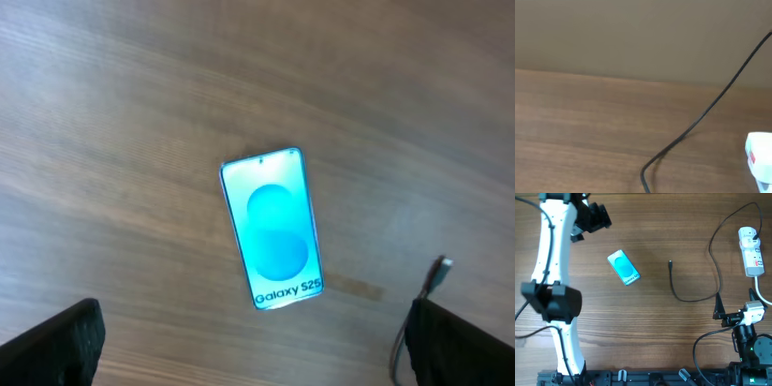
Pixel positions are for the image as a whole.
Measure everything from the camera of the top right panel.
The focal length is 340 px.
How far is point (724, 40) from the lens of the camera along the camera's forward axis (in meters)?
0.59

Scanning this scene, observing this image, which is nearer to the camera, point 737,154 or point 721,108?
point 737,154

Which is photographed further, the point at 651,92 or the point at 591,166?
the point at 651,92

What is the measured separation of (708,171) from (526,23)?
41.9 cm

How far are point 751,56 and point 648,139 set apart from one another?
0.27 metres

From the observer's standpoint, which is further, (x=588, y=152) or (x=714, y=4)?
(x=714, y=4)

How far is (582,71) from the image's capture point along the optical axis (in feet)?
2.11

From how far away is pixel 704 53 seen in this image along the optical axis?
602 mm

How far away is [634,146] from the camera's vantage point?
0.44 meters

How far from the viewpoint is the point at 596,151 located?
16.83 inches

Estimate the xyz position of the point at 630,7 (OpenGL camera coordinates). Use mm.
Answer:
(-23, 153, -575)

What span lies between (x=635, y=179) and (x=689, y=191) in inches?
2.41

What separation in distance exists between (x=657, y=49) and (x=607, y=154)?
25.2 cm

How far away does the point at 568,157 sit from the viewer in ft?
1.36

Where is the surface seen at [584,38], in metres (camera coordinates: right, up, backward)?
(-0.109, 0.106, -0.611)

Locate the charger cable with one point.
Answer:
(713, 104)

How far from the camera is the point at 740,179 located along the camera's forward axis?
39.5cm

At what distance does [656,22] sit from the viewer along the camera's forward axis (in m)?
0.58
